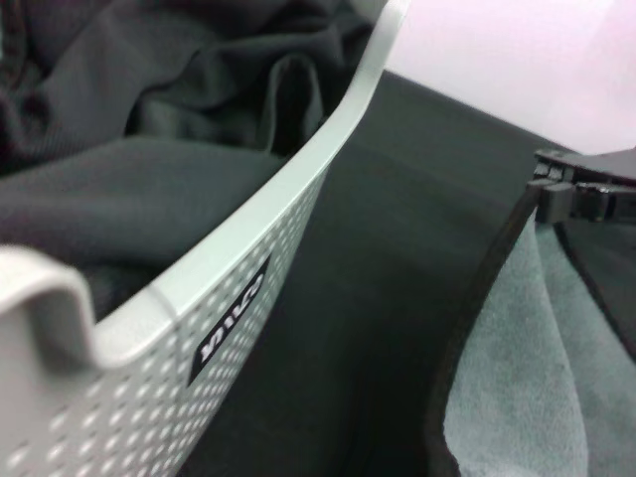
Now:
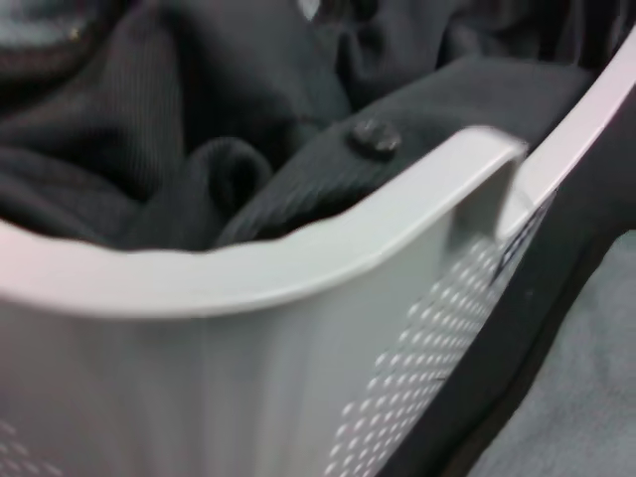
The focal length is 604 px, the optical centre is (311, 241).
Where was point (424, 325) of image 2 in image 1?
[61, 466]
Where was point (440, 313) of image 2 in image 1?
[92, 443]
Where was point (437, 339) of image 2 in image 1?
[108, 466]
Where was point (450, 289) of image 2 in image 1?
[99, 413]
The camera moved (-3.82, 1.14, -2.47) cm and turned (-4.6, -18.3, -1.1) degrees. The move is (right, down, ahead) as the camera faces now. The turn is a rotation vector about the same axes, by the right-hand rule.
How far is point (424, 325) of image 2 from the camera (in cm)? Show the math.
In image 1: (61, 466)
Lens distortion: small
With the camera's turn undone = (61, 466) rotated by (4.6, 18.3, 1.1) degrees = (267, 395)
Parallax in x = 267 - 424 = -157 px
Pixels from centre = 267 - 311 = -44 px
Depth = (focal length × move right - pixels from centre × move ahead) / parallax = (604 × (-3.82) - (-44) × (-2.47)) / (-157) = (-2307.28 - 108.68) / (-157) = -2415.96 / (-157) = 15.4 cm
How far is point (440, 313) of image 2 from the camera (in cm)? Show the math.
In image 1: (92, 443)
Lens distortion: small
With the camera's turn undone = (92, 443) rotated by (4.6, 18.3, 1.1) degrees = (293, 378)
Parallax in x = 293 - 440 = -147 px
Pixels from centre = 293 - 311 = -18 px
Depth = (focal length × move right - pixels from centre × move ahead) / parallax = (604 × (-3.82) - (-18) × (-2.47)) / (-147) = (-2307.28 - 44.46) / (-147) = -2351.74 / (-147) = 16.0 cm
